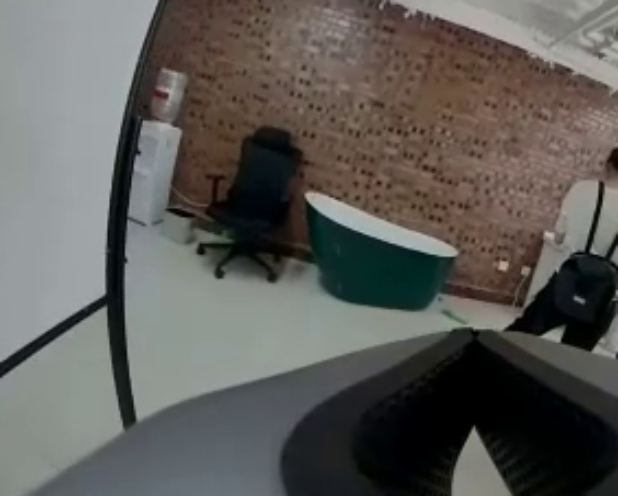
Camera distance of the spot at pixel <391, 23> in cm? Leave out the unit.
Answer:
230
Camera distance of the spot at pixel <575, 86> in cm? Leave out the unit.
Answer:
200
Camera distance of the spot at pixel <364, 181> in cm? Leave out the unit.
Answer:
274
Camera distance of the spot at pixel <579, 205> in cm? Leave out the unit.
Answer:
101
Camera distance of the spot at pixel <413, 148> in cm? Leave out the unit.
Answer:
256
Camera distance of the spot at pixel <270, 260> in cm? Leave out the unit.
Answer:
292
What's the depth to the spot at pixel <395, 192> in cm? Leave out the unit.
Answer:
270
